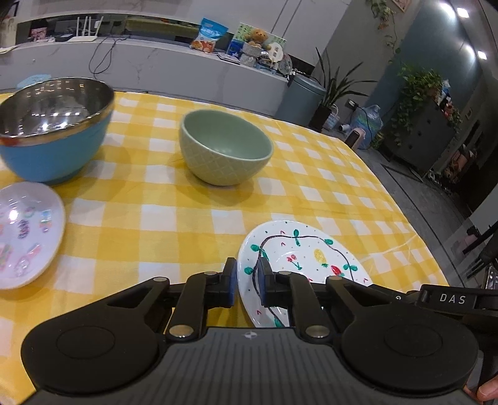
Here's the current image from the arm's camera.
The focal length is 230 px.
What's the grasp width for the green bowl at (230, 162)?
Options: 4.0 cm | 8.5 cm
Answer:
8.5 cm
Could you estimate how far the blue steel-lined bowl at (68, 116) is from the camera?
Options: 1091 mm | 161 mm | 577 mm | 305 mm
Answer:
161 mm
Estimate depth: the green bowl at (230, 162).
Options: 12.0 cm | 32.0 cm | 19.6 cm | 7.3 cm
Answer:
19.6 cm
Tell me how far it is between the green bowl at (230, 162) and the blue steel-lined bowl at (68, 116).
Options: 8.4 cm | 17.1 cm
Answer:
17.1 cm
